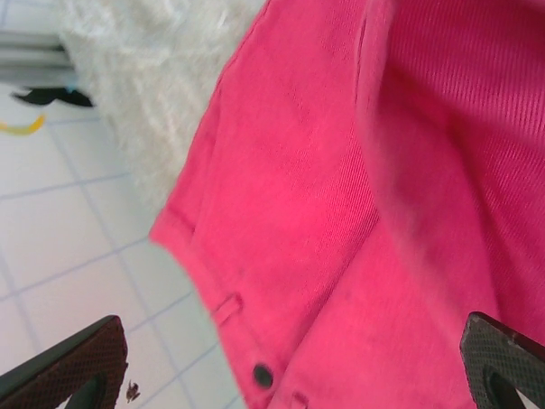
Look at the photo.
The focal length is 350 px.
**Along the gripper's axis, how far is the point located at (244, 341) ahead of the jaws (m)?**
Approx. 0.161 metres.

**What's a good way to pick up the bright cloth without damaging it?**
Pinch a loose fold gently and lift slowly so the fabric doesn't snag or stretch.

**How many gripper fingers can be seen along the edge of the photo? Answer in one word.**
Two

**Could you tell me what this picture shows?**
A bright pinkish-red garment lies rumpled over a pale surface with grid lines, with the dark tips of a gripper at the lower corners.

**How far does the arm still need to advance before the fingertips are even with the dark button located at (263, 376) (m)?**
Approximately 0.140 metres.

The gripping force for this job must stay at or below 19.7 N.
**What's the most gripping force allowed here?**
19.7 N

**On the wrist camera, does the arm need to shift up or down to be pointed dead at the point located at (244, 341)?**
The answer is down.

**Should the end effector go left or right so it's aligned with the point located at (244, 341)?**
left

